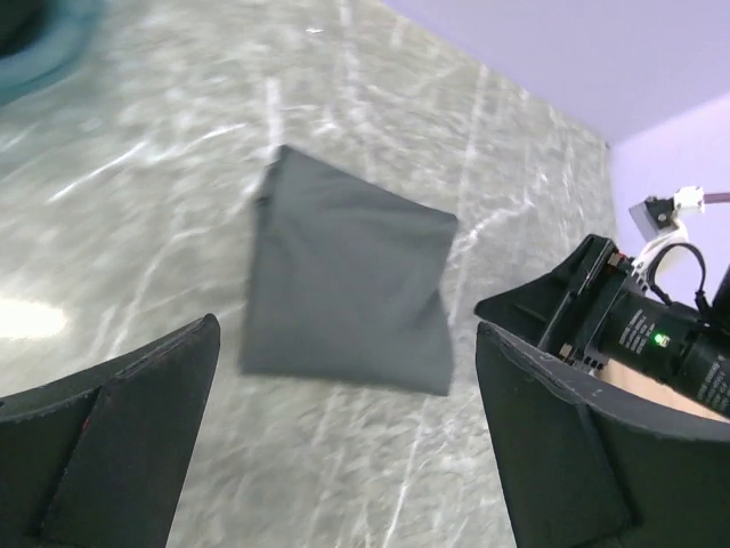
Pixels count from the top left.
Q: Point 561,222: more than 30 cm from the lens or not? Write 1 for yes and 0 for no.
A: 1
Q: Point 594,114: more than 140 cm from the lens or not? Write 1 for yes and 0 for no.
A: 0
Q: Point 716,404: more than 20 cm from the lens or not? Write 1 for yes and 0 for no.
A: 1
